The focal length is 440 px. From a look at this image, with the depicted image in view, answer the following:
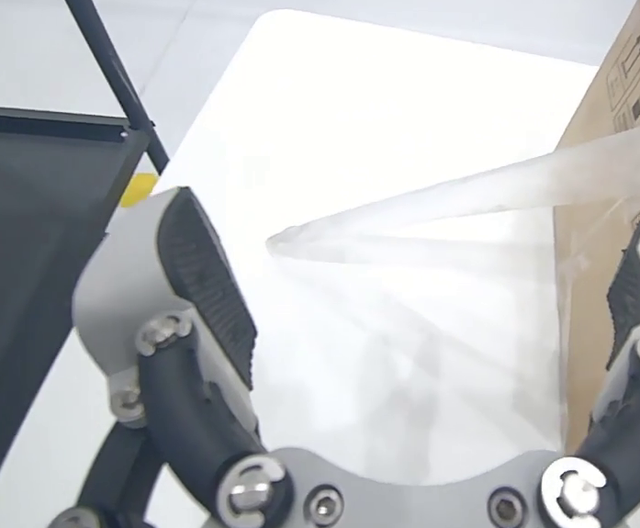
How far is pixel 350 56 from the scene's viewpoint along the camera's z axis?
413 mm

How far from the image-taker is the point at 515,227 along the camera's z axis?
0.317m

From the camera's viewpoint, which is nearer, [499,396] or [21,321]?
[499,396]

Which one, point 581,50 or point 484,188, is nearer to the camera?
point 484,188

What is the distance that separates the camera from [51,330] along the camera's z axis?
1.746ft

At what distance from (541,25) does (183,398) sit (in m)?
1.731

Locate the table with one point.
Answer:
[243, 119]

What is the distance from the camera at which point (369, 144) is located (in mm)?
363

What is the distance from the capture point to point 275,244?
0.323 metres

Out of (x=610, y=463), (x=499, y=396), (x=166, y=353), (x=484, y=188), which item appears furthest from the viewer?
(x=499, y=396)

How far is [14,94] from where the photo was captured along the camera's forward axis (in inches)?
49.57

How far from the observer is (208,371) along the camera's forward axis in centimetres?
8.8

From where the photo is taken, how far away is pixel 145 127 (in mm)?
627

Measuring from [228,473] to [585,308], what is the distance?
0.241 m

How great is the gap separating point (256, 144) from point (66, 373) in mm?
200

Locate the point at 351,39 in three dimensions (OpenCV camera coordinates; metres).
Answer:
(0.029, -0.228, 0.425)

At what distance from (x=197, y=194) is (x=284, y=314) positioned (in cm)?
11.8

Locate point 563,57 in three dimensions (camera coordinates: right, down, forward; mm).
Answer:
(799, -683, 1265)
